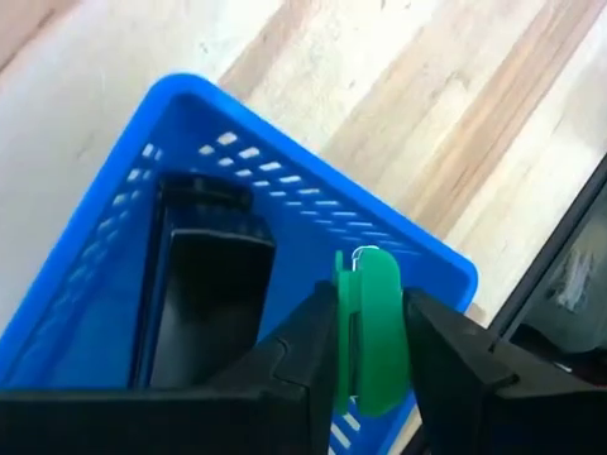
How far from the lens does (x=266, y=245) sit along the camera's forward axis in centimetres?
11.4

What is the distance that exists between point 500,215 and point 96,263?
192 mm

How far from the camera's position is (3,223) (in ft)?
0.447

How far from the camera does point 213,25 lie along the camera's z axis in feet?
0.476

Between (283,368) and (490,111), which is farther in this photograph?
(490,111)

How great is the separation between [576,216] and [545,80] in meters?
0.086

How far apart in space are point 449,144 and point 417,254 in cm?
8.1

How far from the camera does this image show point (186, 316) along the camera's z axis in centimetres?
11.1

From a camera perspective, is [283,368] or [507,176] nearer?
[283,368]

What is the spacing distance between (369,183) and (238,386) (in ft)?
0.441

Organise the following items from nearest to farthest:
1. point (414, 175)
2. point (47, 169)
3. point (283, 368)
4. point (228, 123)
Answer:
1. point (283, 368)
2. point (228, 123)
3. point (47, 169)
4. point (414, 175)

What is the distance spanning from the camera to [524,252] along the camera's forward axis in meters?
0.228

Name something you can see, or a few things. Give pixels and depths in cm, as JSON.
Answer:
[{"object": "black stapler", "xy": [210, 291], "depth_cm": 11.2}, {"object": "blue basket", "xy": [292, 164], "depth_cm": 10.8}]

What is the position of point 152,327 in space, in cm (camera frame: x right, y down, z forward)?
(-4.0, 2.7, 11.1)

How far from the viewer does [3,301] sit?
0.462ft

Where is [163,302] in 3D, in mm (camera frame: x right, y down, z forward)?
(-36, 20, 109)

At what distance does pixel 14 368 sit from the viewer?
9.9cm

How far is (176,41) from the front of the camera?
0.142m
